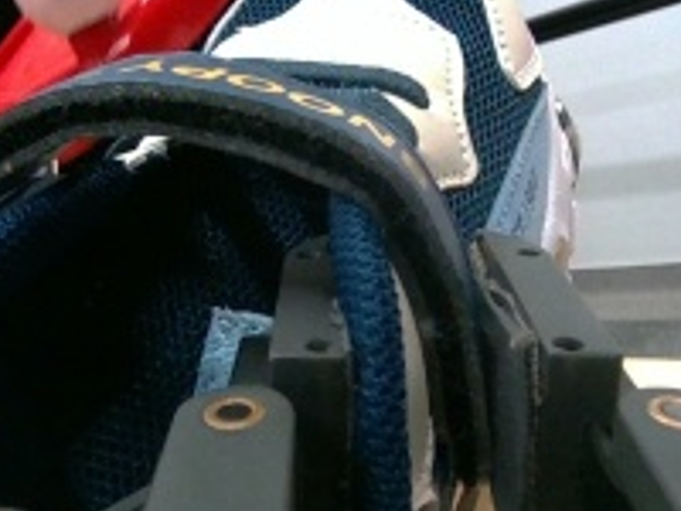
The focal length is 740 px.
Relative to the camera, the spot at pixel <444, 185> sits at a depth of 4.5 inches.
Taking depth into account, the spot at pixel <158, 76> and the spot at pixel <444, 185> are 1.9 inches apart.
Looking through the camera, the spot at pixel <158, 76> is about 3.3 inches away.
